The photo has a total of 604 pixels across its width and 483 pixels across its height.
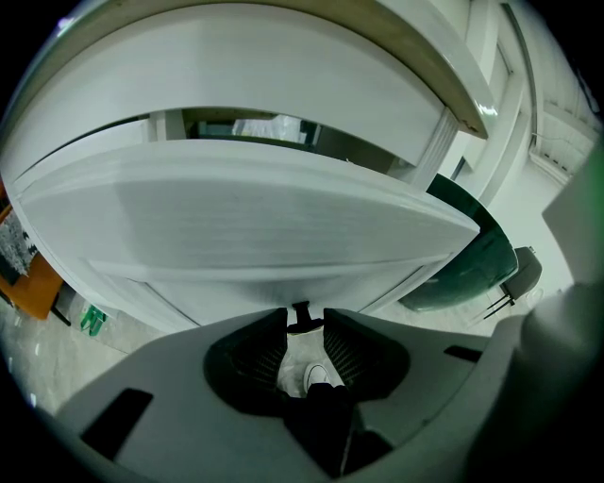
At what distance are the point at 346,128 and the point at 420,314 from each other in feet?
3.602

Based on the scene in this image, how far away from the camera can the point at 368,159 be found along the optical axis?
0.723 feet

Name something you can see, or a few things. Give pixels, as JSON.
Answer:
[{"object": "small black drawer handle", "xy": [302, 309]}, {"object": "white countertop", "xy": [442, 55]}]

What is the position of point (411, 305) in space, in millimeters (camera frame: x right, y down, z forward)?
(651, 413, 698)

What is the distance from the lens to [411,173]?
15.5 centimetres

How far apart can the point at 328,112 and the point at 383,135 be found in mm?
62

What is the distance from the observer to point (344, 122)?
10.2 centimetres

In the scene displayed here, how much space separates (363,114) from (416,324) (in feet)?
3.461

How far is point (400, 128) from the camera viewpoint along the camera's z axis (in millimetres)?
108

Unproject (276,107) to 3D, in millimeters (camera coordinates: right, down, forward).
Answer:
(-22, -101, 85)

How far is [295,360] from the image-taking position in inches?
17.99

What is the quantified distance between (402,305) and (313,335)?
604 millimetres

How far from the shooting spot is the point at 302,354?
1.570ft

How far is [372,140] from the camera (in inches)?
4.58

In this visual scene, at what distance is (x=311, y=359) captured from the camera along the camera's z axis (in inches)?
18.27
